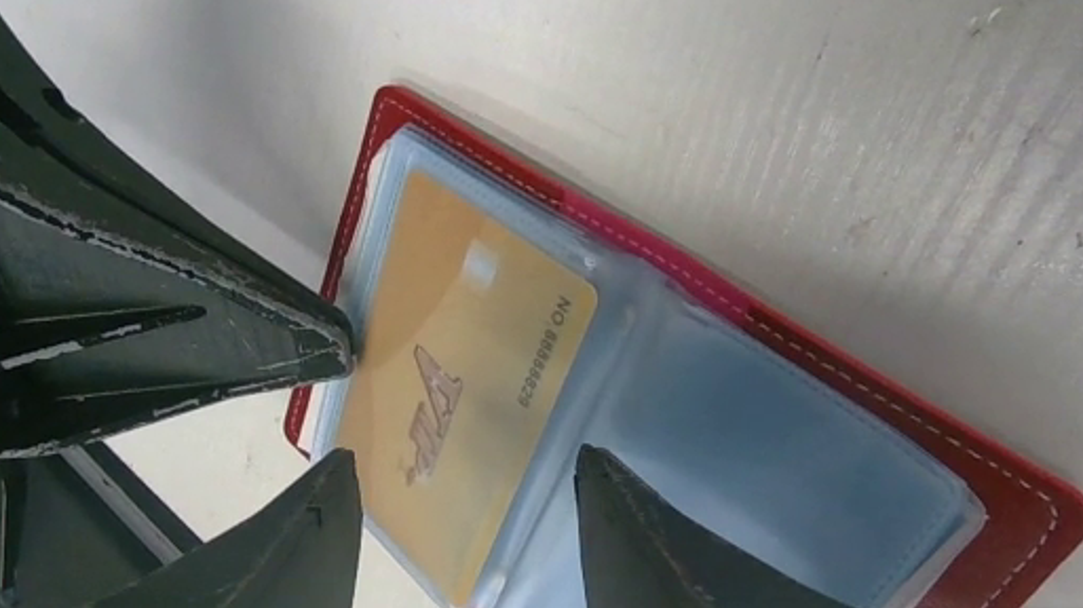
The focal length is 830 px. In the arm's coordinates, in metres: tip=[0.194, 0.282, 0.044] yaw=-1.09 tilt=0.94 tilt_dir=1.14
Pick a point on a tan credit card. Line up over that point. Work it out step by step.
Tan credit card: at (478, 321)
Going straight down, the gripper lands at: (541, 440)
Error right in the image ~ -0.016 m
Error up in the image ~ 0.023 m
Image right, in the arm's axes = (cos(yaw), sin(yaw)) = (cos(-1.09), sin(-1.09)) = (0.462, -0.887)
Image up, in the arm's axes = (-sin(yaw), cos(yaw)) = (0.887, 0.462)
Move = error right * image right + error up * image up = -0.016 * (0.462, -0.887) + 0.023 * (0.887, 0.462) = (0.013, 0.025) m
Target = tip + move = (0.194, 0.282) + (0.013, 0.025) = (0.207, 0.307) m
Length of the move = sqrt(0.013**2 + 0.025**2) = 0.028 m
Lined up before moving (within 0.02 m)? 0.028 >= 0.02, so no
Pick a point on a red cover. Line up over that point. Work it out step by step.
Red cover: at (1039, 518)
Going straight down, the gripper lands at: (541, 440)
Error right in the image ~ 0.083 m
Error up in the image ~ 0.001 m
Image right, in the arm's axes = (cos(yaw), sin(yaw)) = (cos(-1.09), sin(-1.09)) = (0.462, -0.887)
Image up, in the arm's axes = (-sin(yaw), cos(yaw)) = (0.887, 0.462)
Move = error right * image right + error up * image up = 0.083 * (0.462, -0.887) + 0.001 * (0.887, 0.462) = (0.039, -0.073) m
Target = tip + move = (0.194, 0.282) + (0.039, -0.073) = (0.233, 0.209) m
Length of the move = sqrt(0.039**2 + (-0.073)**2) = 0.083 m
Lined up before moving (within 0.02 m)? 0.083 >= 0.02, so no
